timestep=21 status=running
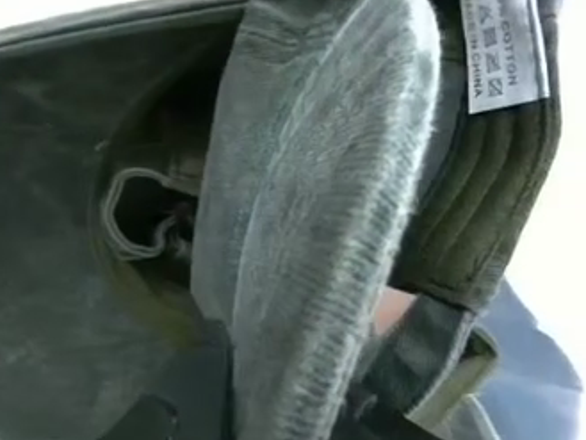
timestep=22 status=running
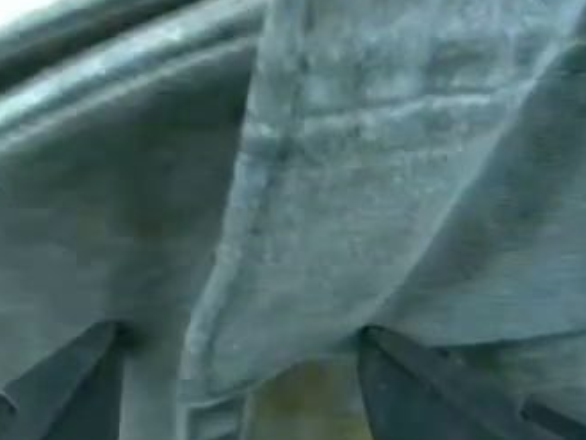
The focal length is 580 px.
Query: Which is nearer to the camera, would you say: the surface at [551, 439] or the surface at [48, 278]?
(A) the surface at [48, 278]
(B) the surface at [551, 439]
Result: (B) the surface at [551, 439]
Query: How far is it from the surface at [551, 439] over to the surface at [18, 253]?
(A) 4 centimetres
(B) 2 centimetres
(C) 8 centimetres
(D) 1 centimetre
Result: (C) 8 centimetres
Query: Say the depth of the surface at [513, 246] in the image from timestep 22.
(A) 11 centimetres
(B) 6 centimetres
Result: (A) 11 centimetres
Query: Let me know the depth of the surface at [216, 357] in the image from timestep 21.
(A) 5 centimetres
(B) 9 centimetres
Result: (B) 9 centimetres
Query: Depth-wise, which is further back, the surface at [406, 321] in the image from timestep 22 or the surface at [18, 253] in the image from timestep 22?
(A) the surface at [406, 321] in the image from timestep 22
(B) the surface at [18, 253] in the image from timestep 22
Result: (A) the surface at [406, 321] in the image from timestep 22
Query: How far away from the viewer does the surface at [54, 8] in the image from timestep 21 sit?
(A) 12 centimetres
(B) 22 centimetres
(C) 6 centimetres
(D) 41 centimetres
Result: (B) 22 centimetres
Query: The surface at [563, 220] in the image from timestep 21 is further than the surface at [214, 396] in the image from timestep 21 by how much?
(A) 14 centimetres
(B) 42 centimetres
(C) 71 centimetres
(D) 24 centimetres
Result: (B) 42 centimetres
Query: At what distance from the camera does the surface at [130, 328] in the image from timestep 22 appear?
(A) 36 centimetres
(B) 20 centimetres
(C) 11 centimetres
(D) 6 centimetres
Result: (C) 11 centimetres
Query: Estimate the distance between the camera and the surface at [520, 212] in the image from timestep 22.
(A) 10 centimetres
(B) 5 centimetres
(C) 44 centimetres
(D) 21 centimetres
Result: (A) 10 centimetres
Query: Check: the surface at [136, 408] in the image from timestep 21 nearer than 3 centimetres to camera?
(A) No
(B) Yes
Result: (A) No
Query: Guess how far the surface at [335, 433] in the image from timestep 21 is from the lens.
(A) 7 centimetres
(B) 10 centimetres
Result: (A) 7 centimetres
